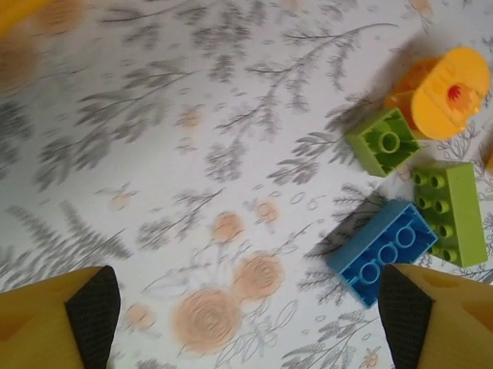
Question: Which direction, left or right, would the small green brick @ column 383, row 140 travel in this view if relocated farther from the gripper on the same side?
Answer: right

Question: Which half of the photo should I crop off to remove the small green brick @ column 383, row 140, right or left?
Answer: right

